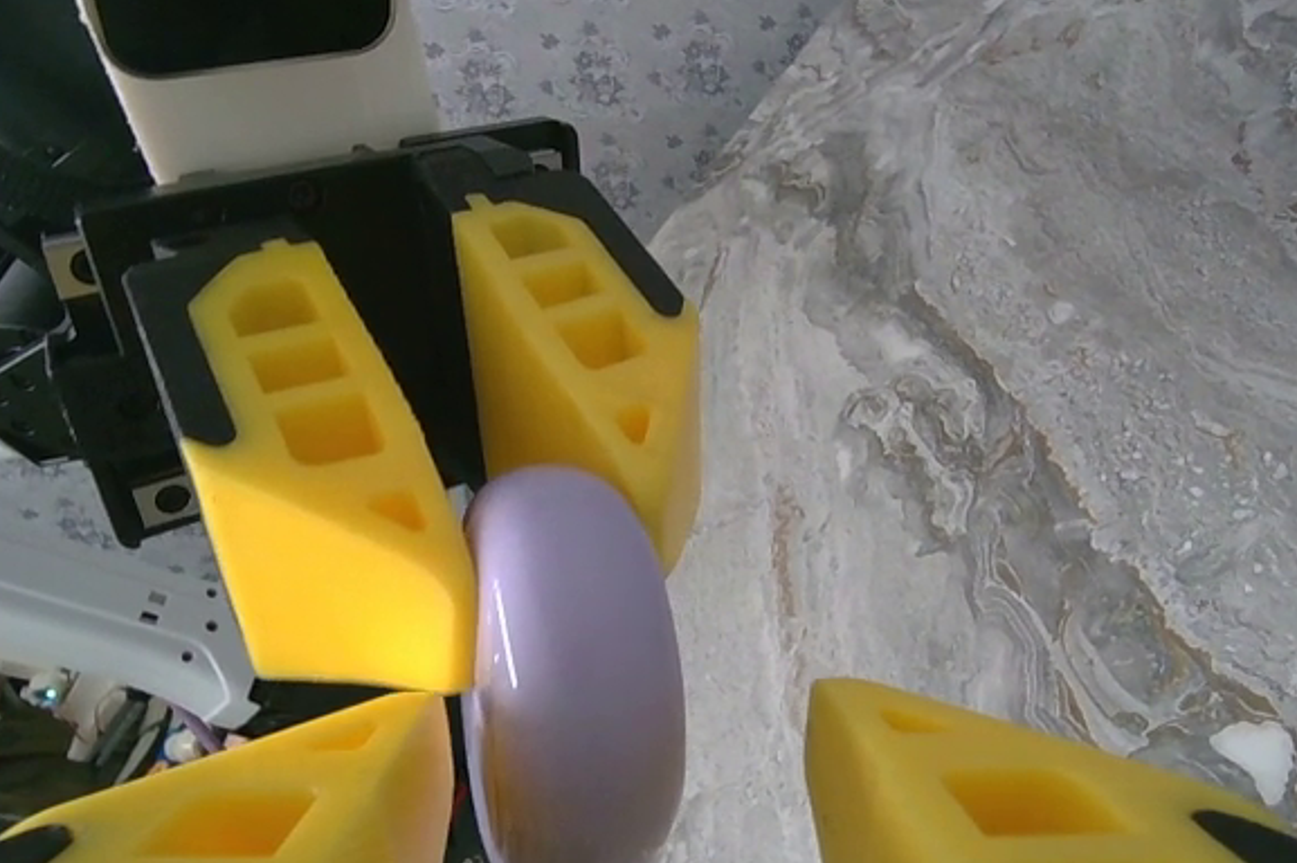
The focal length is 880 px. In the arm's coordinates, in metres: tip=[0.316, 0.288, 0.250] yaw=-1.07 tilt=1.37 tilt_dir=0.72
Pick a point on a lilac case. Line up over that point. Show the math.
Lilac case: at (576, 684)
Where the gripper would land: (626, 724)
Offset right in the picture ≈ 0.006 m (measured parallel to the ground, though from here the point appears left of the landing spot)
Offset up in the picture ≈ -0.002 m
Picture right, in the arm's axes = (cos(yaw), sin(yaw)) = (cos(-1.07), sin(-1.07)) = (0.480, -0.877)
Picture up, in the arm's axes = (-sin(yaw), cos(yaw)) = (0.877, 0.480)
Move = offset right × picture right + offset up × picture up = 0.006 × (0.480, -0.877) + (-0.002) × (0.877, 0.480) = (0.001, -0.006) m
New position = tip + move = (0.316, 0.288) + (0.001, -0.006) = (0.317, 0.282) m
Distance to move = √(0.001² + (-0.006)²) = 0.006 m
Lined up already (within 0.02 m)? 0.006 < 0.02, so yes
